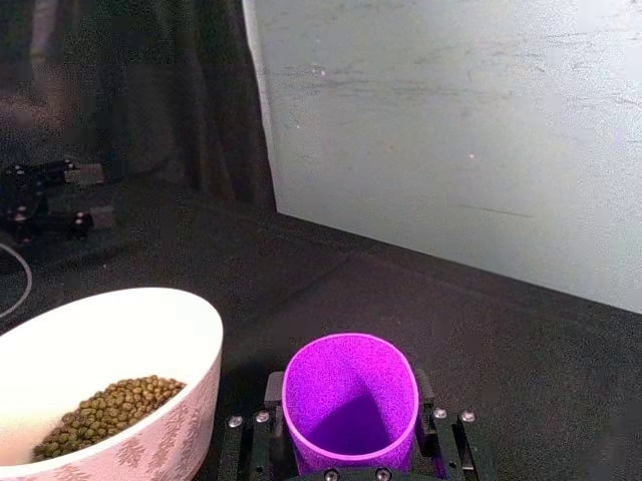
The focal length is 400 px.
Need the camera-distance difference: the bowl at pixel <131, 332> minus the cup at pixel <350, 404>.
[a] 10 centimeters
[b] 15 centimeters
a
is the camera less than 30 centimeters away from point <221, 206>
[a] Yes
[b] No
b
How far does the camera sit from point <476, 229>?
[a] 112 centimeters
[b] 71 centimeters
b
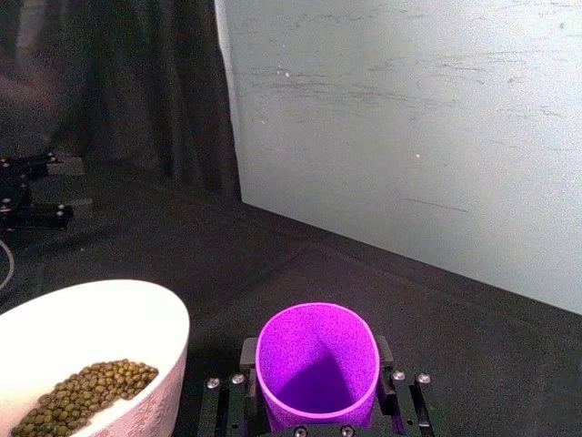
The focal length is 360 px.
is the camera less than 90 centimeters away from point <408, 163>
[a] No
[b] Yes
b
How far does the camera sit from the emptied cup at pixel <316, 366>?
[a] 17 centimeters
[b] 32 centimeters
a
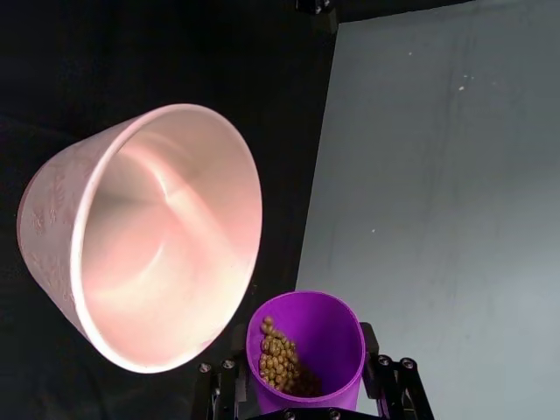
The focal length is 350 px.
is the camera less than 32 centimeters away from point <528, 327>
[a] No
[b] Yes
a
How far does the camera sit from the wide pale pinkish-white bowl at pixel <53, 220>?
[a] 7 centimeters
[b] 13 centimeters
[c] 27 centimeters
b
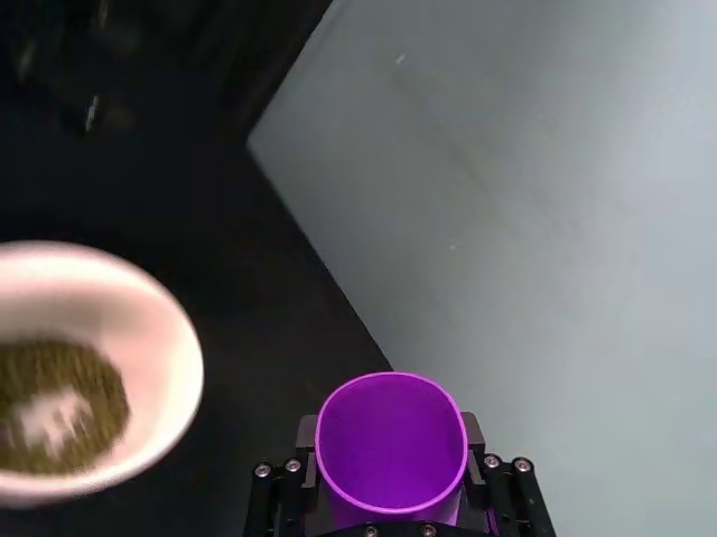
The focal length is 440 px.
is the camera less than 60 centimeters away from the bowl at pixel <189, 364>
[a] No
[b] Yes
b
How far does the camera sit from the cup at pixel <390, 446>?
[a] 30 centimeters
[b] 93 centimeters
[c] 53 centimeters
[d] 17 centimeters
d
